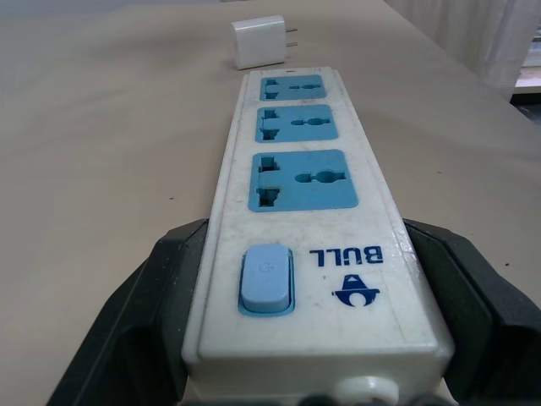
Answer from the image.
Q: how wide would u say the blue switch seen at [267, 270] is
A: 1.1 cm.
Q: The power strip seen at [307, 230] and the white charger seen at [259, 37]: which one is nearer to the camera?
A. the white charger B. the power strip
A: B
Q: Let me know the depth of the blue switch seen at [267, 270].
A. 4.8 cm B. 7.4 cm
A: B
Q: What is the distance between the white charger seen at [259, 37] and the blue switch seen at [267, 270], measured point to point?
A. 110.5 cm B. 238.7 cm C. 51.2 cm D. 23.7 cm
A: D
